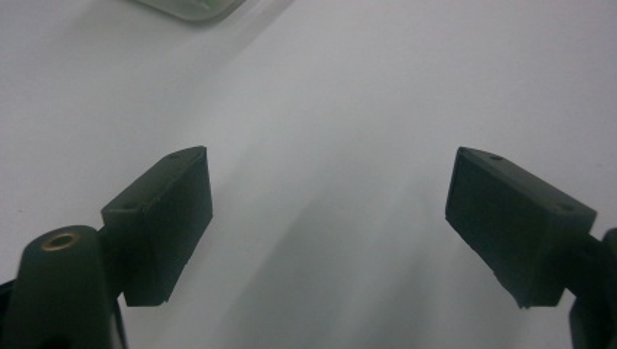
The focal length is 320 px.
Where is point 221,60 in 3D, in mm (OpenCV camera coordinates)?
(-49, -66, 182)

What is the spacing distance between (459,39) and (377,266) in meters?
0.131

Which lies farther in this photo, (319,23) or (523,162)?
(319,23)

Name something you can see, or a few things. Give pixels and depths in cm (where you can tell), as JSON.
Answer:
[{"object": "tray", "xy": [192, 6]}, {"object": "bare sheet", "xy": [349, 109], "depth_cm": 15.3}]

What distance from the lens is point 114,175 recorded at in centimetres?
15.0

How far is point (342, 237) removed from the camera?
0.400ft

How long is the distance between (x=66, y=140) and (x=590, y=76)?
0.861 ft

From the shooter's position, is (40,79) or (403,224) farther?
(40,79)

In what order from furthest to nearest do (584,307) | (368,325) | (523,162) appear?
1. (523,162)
2. (368,325)
3. (584,307)

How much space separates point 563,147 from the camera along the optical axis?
13.0cm

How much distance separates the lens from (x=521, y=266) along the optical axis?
71 millimetres

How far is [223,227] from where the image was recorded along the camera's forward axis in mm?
130

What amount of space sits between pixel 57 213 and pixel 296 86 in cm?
12.8

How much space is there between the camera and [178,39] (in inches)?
7.76

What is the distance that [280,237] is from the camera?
12.5cm

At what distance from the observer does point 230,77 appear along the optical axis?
0.174m

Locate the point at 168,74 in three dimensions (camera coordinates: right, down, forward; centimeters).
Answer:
(-8.0, -5.7, 18.2)

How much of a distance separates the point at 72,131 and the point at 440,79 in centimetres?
19.5
